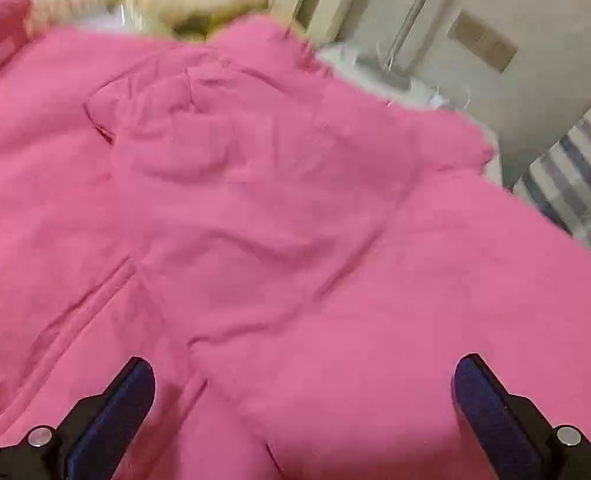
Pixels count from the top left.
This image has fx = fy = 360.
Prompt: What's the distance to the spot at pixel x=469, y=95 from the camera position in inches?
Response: 33.6 inches.

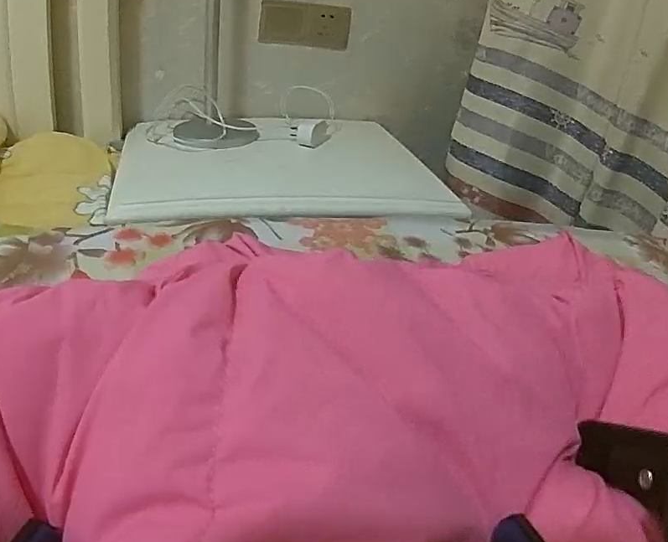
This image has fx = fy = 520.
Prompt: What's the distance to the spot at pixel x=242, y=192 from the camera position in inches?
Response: 28.2 inches.

